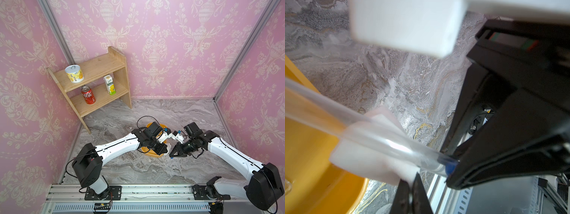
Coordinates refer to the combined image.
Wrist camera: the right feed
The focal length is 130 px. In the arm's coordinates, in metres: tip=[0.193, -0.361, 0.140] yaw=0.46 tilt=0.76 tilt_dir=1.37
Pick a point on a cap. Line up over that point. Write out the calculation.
Cap: pixel (449, 168)
Going straight down, the gripper lands at: (372, 148)
Error right in the picture ≈ 0.027 m
Error up in the picture ≈ 0.007 m (measured parallel to the ground, though from here the point appears below the landing spot)
Picture right, in the arm's axes = (cos(yaw), sin(yaw)) = (cos(0.46), sin(0.46)) = (0.896, 0.444)
Picture up, in the arm's axes = (-sin(yaw), cos(yaw)) = (-0.444, 0.896)
Move = error right × picture right + error up × picture up = 0.027 × (0.896, 0.444) + 0.007 × (-0.444, 0.896) = (0.021, 0.018) m
New position = tip + move = (0.193, -0.361) + (0.021, 0.018) = (0.214, -0.343) m
Distance to move = √(0.021² + 0.018²) = 0.028 m
Lined up already (within 0.02 m)? 0.028 ≥ 0.02, so no
